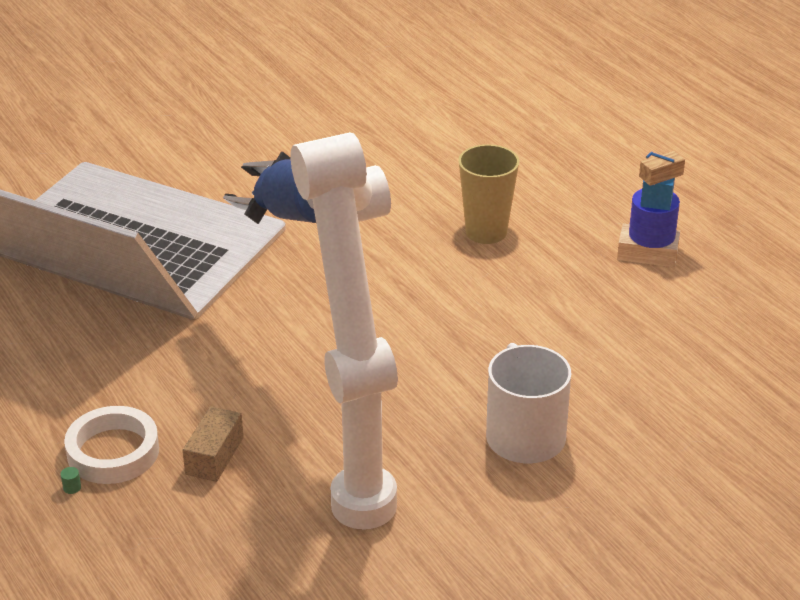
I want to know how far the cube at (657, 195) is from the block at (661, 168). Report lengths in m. 0.04 metres or so.
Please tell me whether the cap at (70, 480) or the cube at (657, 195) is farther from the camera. The farther one is the cube.
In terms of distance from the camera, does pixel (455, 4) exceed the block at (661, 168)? Yes.
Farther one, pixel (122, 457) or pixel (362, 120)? Pixel (362, 120) sits farther back.
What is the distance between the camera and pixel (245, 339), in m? 1.95 metres, roughly.
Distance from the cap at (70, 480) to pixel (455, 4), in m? About 1.23 metres, straight-line.
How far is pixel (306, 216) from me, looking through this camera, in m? Approximately 1.74 metres.
